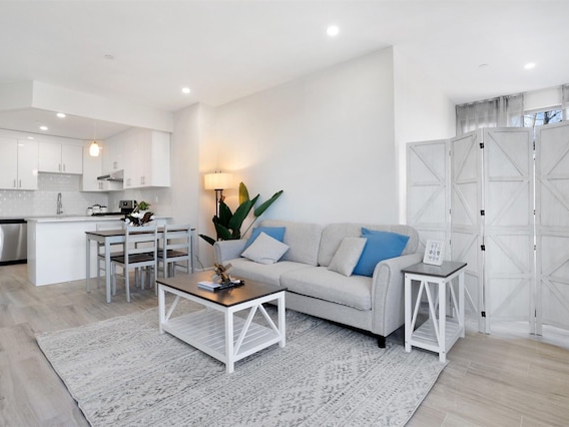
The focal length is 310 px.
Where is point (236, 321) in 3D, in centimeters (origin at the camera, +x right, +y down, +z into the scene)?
(-42, 95, 275)

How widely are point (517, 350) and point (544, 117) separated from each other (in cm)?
380

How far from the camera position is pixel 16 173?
615 centimetres

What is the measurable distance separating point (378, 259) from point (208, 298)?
1.49 meters

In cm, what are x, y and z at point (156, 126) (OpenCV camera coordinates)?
(-220, -150, 544)

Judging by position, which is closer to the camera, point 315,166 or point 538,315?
point 538,315

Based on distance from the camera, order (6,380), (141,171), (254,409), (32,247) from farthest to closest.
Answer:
1. (141,171)
2. (32,247)
3. (6,380)
4. (254,409)

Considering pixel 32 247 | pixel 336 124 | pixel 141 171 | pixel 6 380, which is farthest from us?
pixel 141 171

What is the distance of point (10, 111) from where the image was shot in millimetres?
4483

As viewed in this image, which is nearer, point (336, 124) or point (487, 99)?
point (336, 124)

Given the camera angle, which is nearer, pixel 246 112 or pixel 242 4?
pixel 242 4

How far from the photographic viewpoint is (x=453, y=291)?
109 inches

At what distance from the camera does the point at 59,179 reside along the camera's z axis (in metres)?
7.01

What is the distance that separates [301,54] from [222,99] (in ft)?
6.24

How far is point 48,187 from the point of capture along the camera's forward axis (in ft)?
22.5

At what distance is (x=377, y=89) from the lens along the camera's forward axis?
331 centimetres

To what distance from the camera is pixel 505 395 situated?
1786 mm

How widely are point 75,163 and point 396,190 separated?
22.2 feet

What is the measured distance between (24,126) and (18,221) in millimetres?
1769

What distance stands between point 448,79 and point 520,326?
3090 mm

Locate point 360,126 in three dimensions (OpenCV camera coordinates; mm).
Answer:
(851, -971, 3452)

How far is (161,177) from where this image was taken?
18.4 feet

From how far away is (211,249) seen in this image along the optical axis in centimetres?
509
